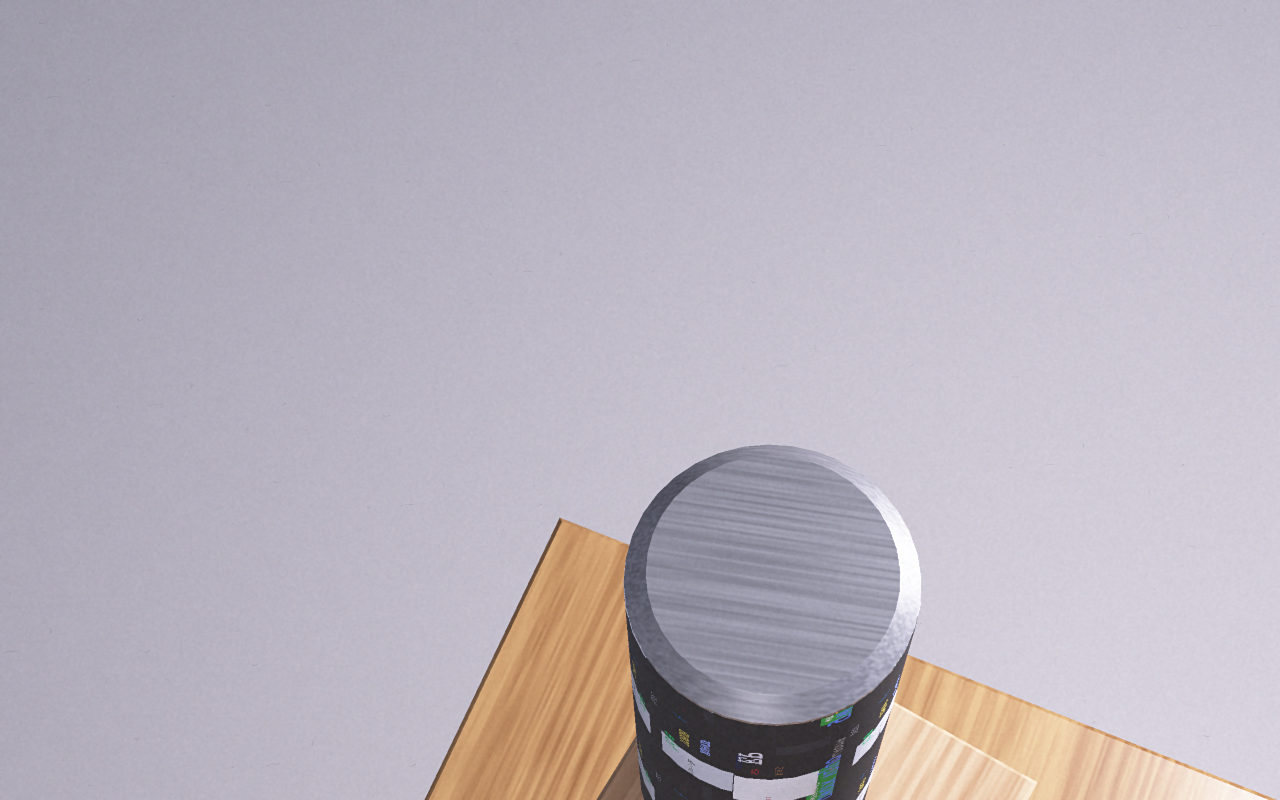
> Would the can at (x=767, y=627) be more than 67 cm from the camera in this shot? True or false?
false
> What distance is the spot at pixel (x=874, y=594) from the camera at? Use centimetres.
36.4 cm
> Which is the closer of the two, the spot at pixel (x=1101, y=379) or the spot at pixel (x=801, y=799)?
the spot at pixel (x=801, y=799)
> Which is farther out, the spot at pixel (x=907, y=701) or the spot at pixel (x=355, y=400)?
the spot at pixel (x=355, y=400)
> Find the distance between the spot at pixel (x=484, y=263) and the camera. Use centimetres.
156.0 cm
